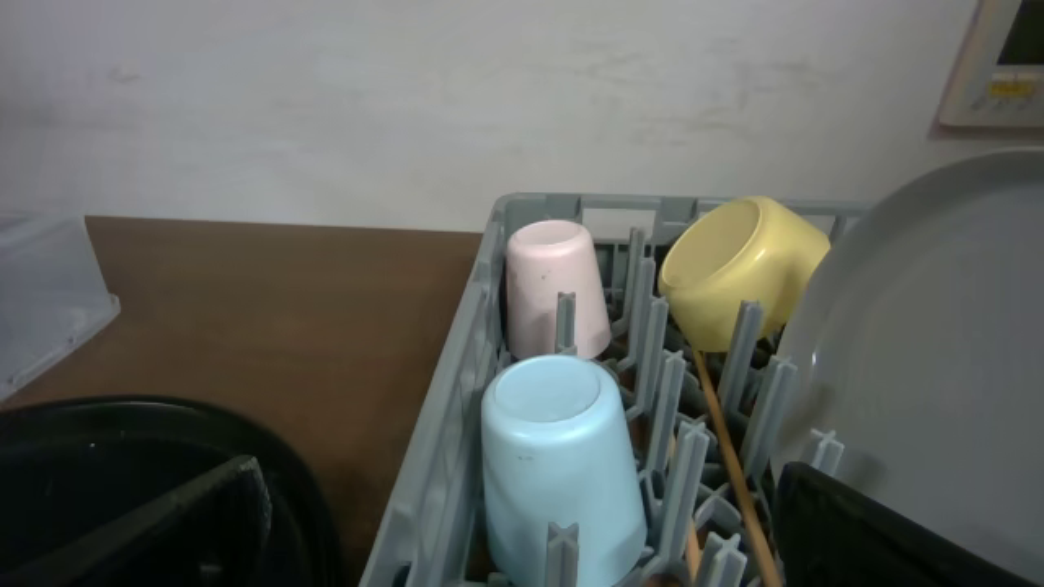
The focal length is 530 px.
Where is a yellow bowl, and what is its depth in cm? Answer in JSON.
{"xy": [744, 255], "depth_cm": 33.2}
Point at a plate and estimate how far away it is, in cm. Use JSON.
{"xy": [911, 343], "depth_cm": 26.0}
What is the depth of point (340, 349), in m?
0.430
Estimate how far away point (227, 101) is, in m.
0.598
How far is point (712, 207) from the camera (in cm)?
40.0
